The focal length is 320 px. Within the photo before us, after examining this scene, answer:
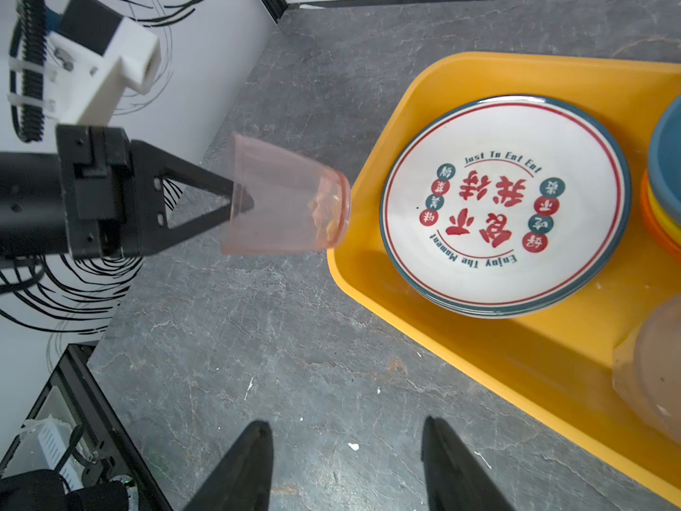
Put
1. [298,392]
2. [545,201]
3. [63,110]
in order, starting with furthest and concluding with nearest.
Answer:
[298,392]
[545,201]
[63,110]

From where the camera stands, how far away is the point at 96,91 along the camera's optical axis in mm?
192

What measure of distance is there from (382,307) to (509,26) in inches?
14.22

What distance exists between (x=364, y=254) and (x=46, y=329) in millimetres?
581

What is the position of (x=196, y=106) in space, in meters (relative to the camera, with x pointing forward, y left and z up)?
(0.610, 0.275, 0.266)

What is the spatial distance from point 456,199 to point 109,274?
617mm

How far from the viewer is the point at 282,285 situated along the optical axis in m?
0.410

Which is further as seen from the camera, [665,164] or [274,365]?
[274,365]

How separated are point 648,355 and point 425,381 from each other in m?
0.169

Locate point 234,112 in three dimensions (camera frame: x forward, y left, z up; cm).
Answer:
(58.2, 19.3, 24.4)

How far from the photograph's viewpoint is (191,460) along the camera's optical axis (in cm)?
39.0

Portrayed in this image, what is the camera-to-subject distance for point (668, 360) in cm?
15.3

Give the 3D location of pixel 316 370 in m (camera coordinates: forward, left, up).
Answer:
(0.352, 0.026, -0.119)

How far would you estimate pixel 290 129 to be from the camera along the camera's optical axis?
49.9cm

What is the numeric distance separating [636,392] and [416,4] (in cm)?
50.7

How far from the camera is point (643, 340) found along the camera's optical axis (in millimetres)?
170

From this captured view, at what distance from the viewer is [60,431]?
508 mm

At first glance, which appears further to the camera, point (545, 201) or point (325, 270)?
point (325, 270)

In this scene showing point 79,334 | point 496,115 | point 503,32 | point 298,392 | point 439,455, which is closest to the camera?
point 439,455

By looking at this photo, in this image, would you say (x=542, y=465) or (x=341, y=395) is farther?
(x=341, y=395)

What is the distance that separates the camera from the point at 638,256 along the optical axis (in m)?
0.251

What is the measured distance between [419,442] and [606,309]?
0.187 metres

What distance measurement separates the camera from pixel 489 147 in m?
0.310
